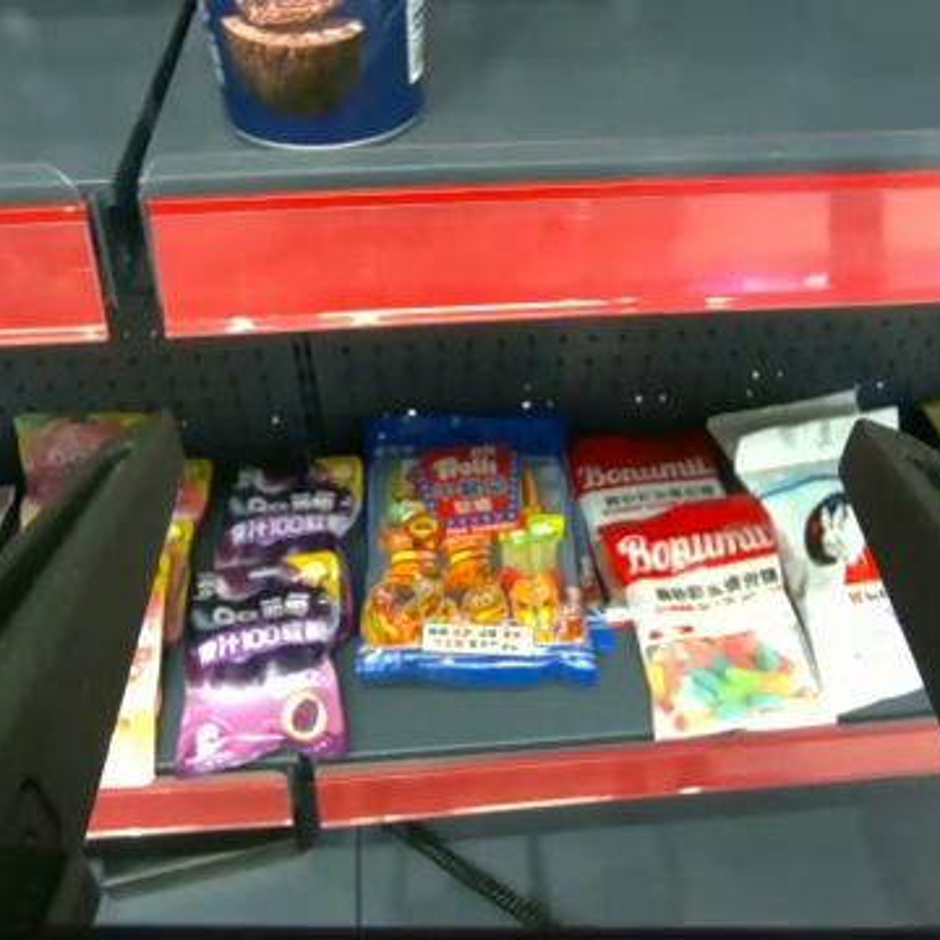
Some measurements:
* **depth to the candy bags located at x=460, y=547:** 620mm.
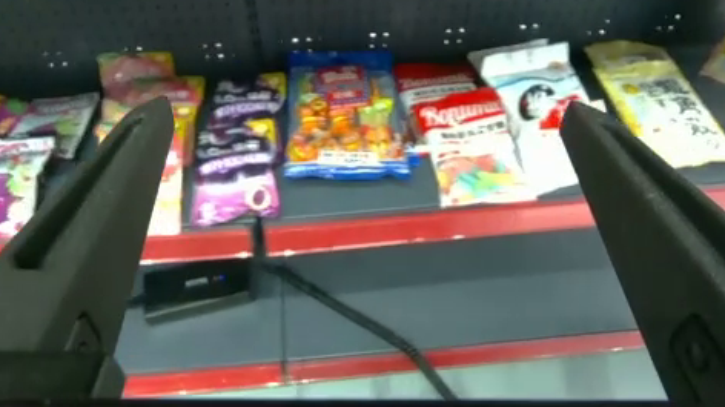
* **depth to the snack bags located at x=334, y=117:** 689mm.
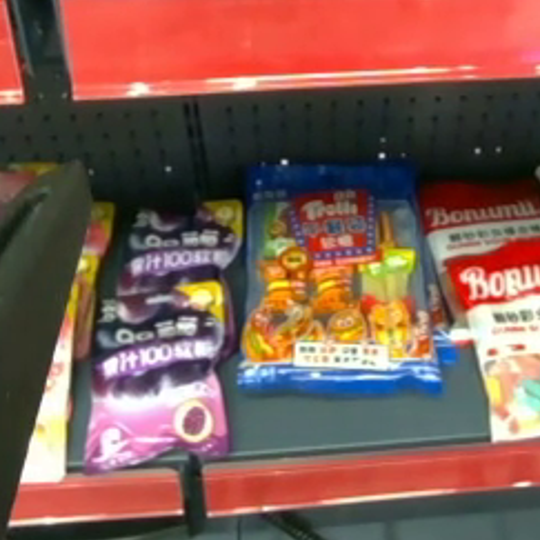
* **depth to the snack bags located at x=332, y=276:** 620mm.
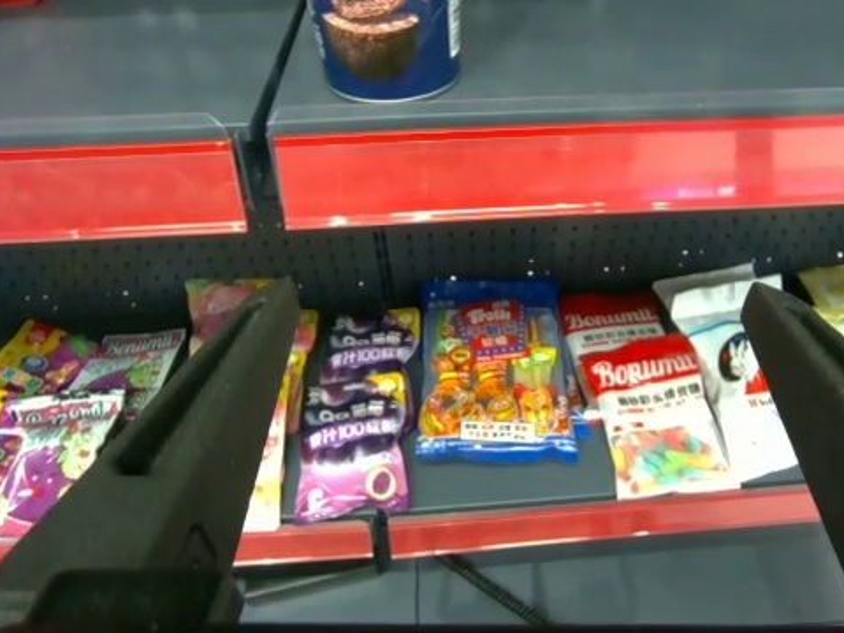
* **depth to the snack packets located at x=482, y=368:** 620mm.
